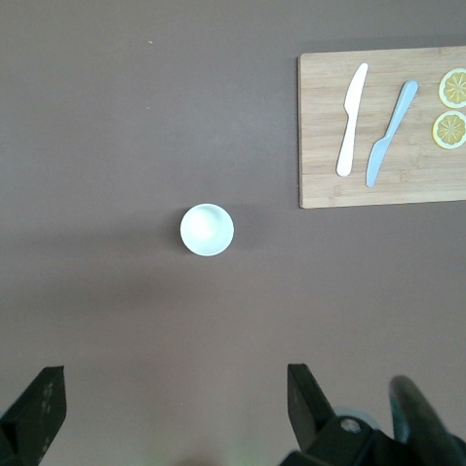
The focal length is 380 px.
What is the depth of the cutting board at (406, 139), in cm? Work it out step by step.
Real size ≈ 24.2 cm
Edge pixels: (402, 49), (409, 202)
Size in pixels = √((409 − 402)² + (202 − 49)²) = 153 px
Distance = focal length × real size ÷ size in pixels = 380 × 24.2 ÷ 153 = 60.1 cm
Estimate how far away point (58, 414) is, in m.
0.142
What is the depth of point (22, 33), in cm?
57.4
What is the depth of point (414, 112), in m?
0.602
